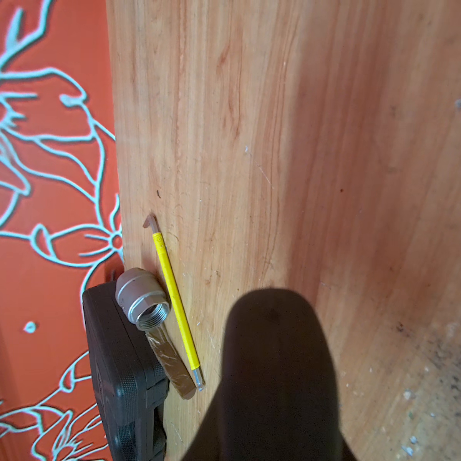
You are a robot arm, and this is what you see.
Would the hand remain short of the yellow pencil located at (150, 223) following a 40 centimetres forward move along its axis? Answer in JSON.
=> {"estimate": false}
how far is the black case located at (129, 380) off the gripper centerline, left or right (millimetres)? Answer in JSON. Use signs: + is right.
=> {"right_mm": -166}
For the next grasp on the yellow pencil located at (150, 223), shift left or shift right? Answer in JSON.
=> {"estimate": "left"}
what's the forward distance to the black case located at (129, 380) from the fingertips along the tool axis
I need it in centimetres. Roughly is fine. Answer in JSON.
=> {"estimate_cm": 13}
